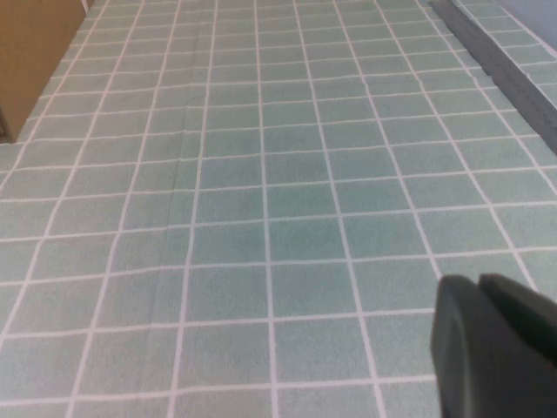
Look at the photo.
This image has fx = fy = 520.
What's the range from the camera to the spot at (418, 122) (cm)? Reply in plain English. The depth of the spot at (418, 122) is 42.4 cm.
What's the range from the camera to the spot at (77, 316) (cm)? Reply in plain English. The depth of the spot at (77, 316) is 29.0 cm.
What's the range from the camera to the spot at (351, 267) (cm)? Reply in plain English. The depth of the spot at (351, 267) is 30.7 cm.
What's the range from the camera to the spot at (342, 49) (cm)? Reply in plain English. The depth of the spot at (342, 49) is 53.5 cm.
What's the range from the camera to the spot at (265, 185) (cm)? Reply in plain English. The depth of the spot at (265, 185) is 37.0 cm.
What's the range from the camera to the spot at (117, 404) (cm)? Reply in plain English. The depth of the spot at (117, 404) is 24.9 cm.
